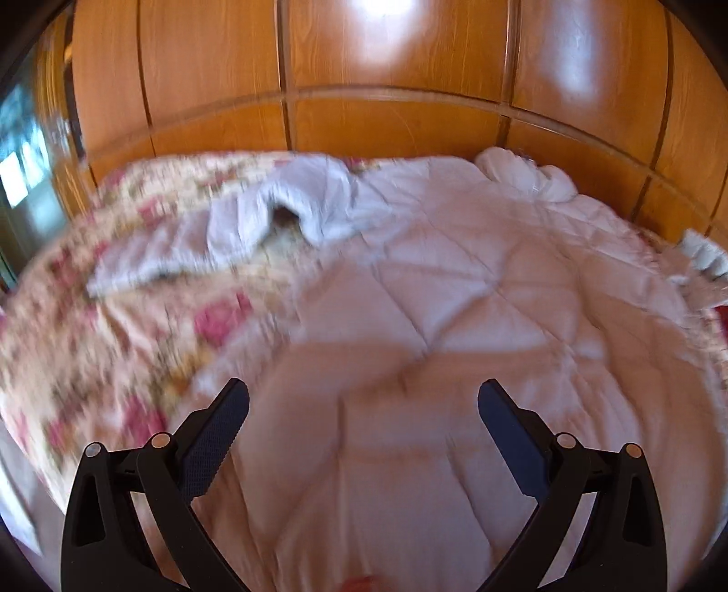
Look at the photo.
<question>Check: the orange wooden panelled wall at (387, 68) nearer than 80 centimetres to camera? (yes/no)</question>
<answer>yes</answer>
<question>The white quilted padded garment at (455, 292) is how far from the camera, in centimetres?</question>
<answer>20.3 centimetres</answer>
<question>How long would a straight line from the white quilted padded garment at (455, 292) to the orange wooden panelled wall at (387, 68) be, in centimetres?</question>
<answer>40.9 centimetres</answer>
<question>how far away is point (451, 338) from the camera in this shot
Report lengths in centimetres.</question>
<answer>17.2 centimetres</answer>
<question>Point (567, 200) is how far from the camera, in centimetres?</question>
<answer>33.8 centimetres</answer>
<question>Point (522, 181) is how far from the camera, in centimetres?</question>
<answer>33.0 centimetres</answer>
